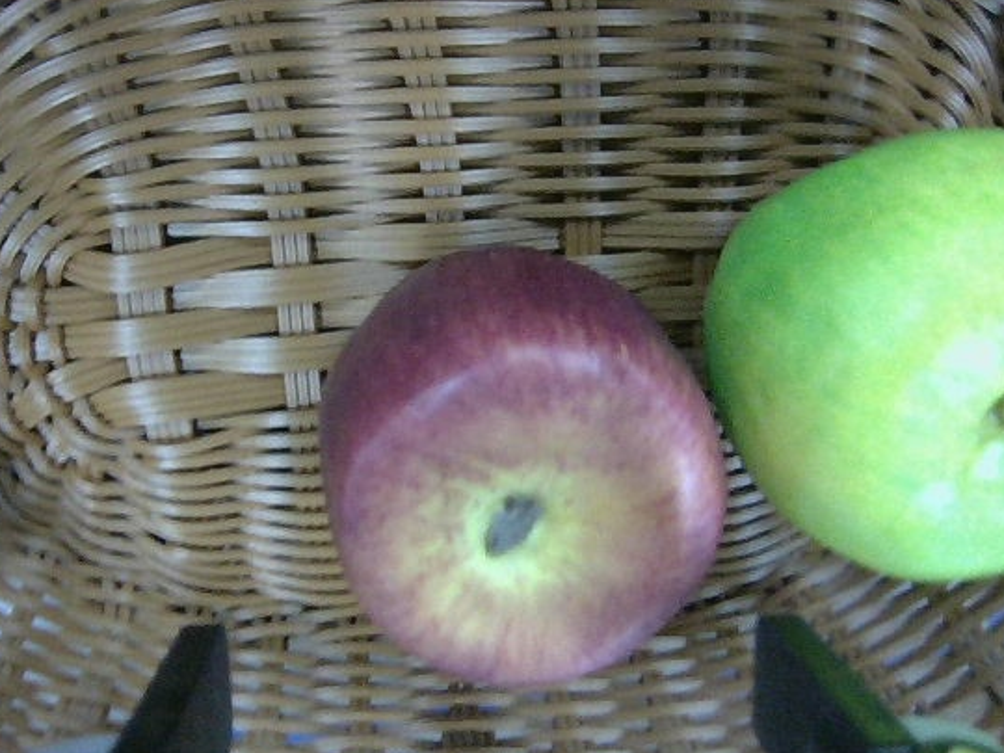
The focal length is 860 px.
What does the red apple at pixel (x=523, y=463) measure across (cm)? 6.7 cm.
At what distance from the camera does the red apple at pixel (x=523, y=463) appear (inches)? 5.5 in.
